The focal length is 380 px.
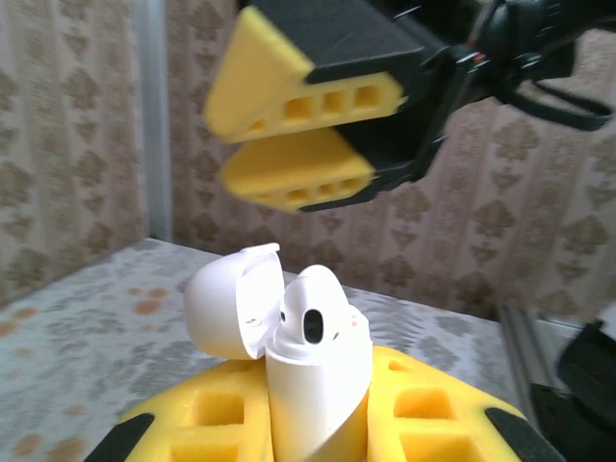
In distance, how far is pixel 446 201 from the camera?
65.3cm

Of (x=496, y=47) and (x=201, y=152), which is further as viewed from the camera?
(x=201, y=152)

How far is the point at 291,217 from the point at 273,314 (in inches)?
26.72

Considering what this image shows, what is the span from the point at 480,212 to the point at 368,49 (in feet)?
1.967

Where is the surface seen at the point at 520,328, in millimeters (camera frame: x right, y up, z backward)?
(346, -161, -616)

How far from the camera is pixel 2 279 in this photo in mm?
561

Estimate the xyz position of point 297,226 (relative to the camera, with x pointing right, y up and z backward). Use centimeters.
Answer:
(-2.7, 1.0, -75.8)

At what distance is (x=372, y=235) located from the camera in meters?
0.715

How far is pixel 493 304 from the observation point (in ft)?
2.247

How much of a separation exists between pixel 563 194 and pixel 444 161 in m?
0.193

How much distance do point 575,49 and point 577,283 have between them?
1.868 ft

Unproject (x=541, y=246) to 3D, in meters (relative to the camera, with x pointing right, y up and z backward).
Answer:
(0.389, -0.026, -0.629)

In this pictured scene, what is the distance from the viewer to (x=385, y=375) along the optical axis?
0.239ft

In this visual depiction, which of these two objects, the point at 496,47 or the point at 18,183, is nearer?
the point at 496,47

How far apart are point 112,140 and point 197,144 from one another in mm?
158

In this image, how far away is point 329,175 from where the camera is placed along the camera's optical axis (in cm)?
15.6

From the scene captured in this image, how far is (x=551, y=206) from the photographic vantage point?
0.605 metres

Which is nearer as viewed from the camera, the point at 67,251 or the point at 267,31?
the point at 267,31

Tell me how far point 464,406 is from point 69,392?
1.564 ft

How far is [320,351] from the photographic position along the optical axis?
65 millimetres

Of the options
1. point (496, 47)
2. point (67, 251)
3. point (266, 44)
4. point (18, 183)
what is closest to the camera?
point (266, 44)

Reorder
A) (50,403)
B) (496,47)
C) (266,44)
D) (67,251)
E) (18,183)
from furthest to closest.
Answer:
(67,251) > (18,183) > (50,403) > (496,47) > (266,44)

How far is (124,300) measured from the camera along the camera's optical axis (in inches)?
22.85
